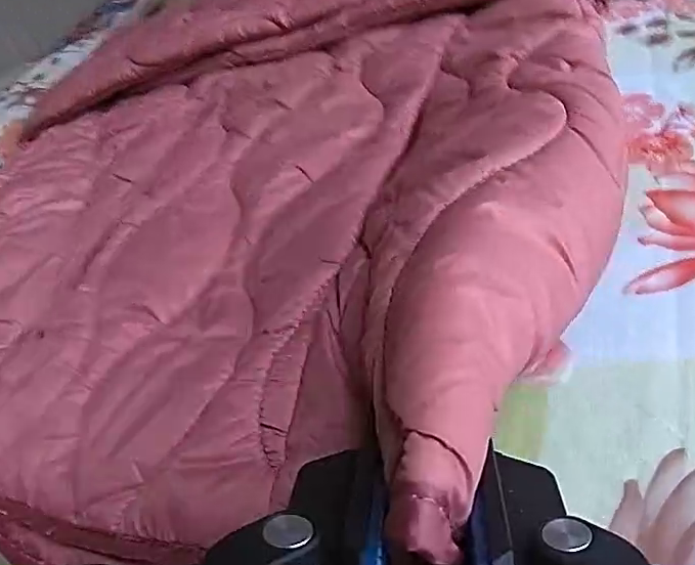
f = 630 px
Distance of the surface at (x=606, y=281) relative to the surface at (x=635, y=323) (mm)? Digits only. 22
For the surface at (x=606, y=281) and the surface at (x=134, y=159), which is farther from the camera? surface at (x=134, y=159)
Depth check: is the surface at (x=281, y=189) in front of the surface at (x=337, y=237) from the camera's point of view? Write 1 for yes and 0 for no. 0
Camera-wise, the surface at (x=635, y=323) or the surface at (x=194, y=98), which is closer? surface at (x=635, y=323)
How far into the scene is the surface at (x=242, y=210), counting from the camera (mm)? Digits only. 269
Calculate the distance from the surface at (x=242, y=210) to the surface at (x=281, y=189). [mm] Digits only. 19
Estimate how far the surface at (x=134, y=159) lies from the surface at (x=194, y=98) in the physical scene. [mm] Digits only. 71
